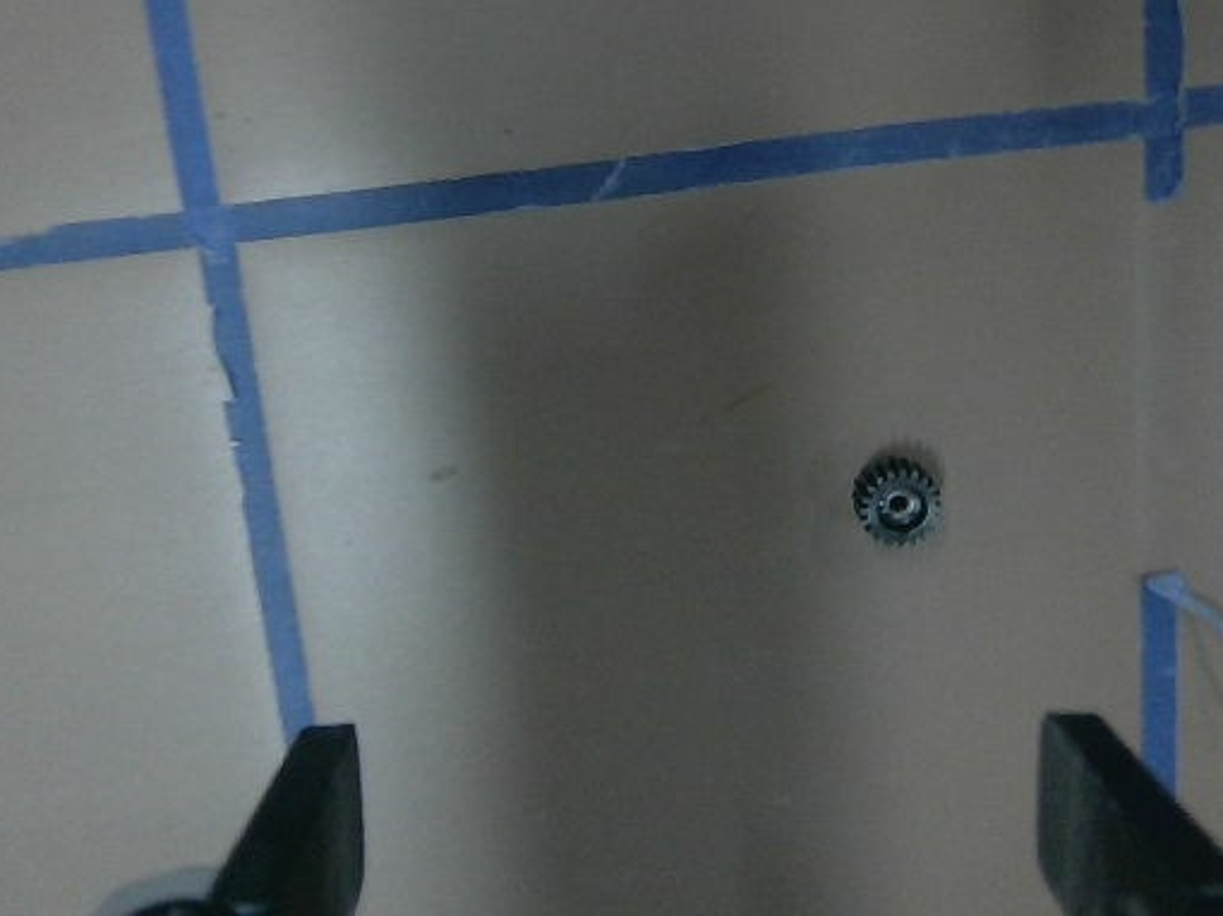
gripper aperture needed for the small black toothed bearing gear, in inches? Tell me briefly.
About 0.9 in across.
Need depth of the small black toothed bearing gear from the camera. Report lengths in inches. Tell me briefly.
11.8 in.
